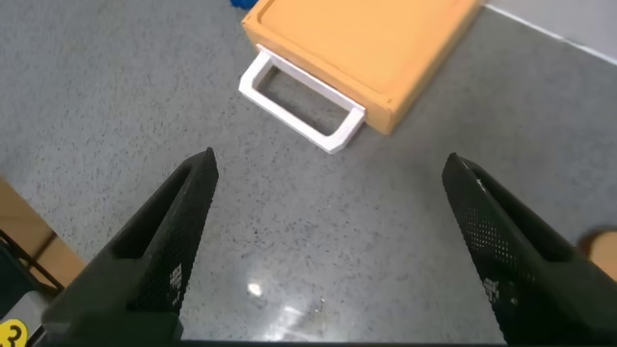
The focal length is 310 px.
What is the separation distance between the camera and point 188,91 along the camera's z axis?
42.5cm

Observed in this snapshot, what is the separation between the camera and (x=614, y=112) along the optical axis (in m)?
0.33

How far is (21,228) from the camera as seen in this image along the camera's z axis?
45.4cm

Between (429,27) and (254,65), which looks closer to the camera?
(429,27)

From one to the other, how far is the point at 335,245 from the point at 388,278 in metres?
0.07

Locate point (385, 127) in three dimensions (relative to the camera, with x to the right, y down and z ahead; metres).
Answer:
(0.085, -0.053, 0.338)

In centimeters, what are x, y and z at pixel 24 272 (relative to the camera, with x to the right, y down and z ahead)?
(-40.5, 13.7, 44.6)

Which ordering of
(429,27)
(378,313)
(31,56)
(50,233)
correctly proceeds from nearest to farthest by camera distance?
(429,27), (378,313), (50,233), (31,56)

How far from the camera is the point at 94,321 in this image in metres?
0.06

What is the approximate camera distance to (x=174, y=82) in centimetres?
43.2

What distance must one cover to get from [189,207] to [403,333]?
0.992 ft

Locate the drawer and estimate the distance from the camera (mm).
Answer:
(366, 39), 315 mm

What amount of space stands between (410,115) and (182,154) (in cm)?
28.9

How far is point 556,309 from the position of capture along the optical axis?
0.217 feet

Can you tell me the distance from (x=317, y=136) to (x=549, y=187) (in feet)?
0.82

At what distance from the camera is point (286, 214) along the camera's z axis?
367mm

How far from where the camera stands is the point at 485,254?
9.4 centimetres

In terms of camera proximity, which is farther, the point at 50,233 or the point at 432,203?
the point at 50,233
